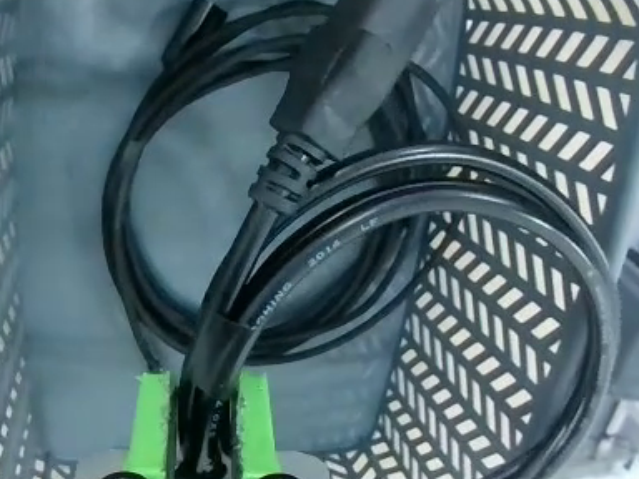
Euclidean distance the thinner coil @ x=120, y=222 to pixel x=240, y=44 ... 9 cm.
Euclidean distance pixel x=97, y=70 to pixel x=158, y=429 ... 17 cm.
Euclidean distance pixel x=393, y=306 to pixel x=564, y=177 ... 12 cm.
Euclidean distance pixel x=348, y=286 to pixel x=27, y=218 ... 16 cm.
